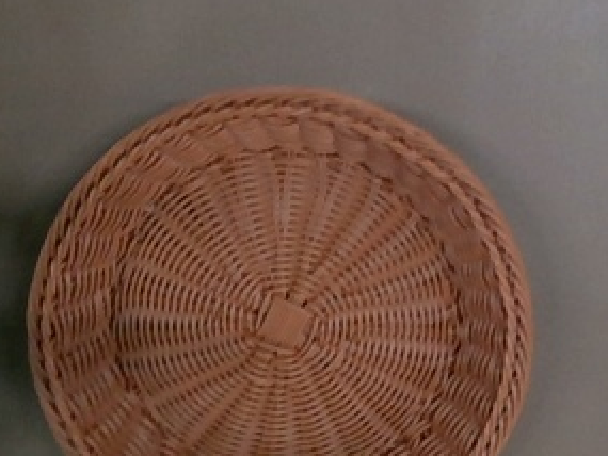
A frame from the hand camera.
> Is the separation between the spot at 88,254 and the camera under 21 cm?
no
